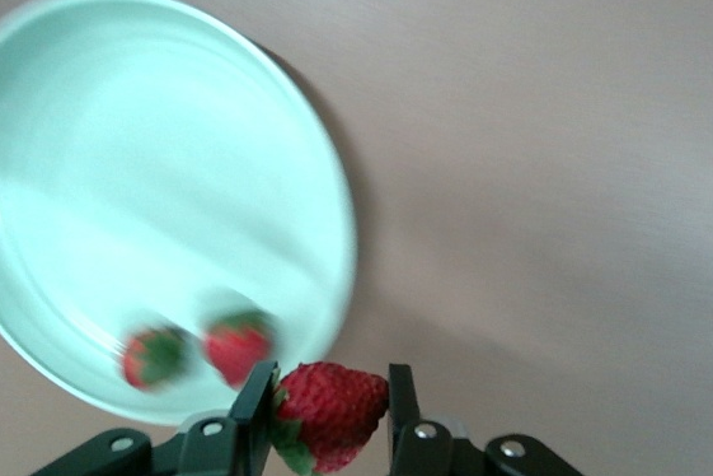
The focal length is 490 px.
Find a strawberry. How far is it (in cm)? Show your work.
Pixel: (328, 411)
Edge pixels: (275, 412), (375, 428)
Size in pixels = sqrt((375 - 275)^2 + (428 - 412)^2) = 101 px
True size: about 2.9 cm
Distance = focal length * true size / size in pixels = 490 * 2.9 / 101 = 14.1 cm
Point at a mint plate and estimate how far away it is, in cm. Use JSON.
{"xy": [66, 103], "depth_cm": 23.3}
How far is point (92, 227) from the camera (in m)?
0.25
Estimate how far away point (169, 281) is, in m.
0.25
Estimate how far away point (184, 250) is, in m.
0.24
